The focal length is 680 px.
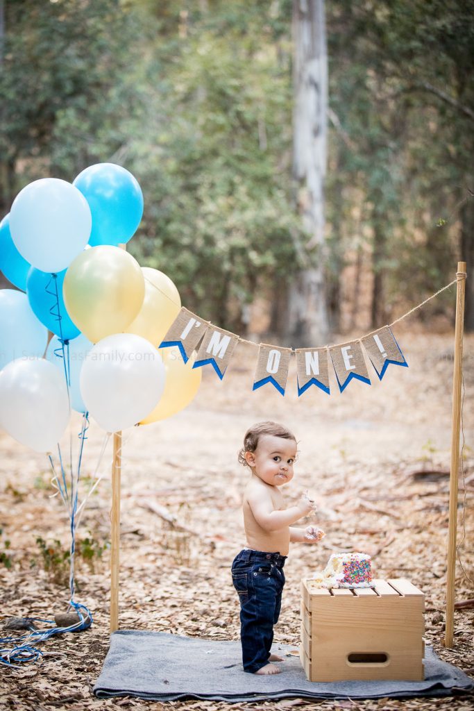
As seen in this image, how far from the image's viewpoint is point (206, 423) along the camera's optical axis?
11.2 m

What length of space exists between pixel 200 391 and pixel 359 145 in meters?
8.44

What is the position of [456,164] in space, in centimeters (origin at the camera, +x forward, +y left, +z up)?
(1684, -542, 471)

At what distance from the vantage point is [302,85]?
14.0 meters

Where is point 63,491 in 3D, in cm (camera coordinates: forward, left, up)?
(539, 137, -107)

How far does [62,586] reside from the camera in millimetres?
4840

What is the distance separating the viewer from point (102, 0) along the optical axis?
47.3 feet

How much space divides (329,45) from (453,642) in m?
15.2

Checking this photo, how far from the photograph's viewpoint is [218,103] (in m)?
15.3

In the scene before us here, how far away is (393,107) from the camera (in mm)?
18312

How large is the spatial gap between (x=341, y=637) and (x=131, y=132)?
473 inches

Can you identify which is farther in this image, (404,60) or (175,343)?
(404,60)

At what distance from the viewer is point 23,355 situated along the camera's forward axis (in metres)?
3.98

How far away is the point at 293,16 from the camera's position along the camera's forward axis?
14.1m

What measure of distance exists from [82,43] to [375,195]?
311 inches

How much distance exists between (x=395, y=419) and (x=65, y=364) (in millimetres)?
8655

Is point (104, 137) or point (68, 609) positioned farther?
point (104, 137)

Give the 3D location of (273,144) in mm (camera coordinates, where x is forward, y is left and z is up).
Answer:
(16172, -873, 5001)

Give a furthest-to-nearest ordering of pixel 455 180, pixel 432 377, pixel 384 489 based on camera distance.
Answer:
pixel 455 180, pixel 432 377, pixel 384 489

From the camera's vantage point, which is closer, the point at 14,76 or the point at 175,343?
the point at 175,343

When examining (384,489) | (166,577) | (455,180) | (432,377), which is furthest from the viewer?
(455,180)

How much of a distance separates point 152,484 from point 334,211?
12845 millimetres

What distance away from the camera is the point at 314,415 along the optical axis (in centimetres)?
1198
